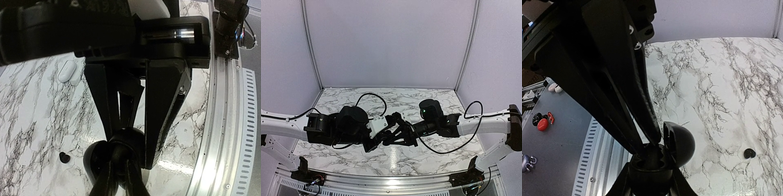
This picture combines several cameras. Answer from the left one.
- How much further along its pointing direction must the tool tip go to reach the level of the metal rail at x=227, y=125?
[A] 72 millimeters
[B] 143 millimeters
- B
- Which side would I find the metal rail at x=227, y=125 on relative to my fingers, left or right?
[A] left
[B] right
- B
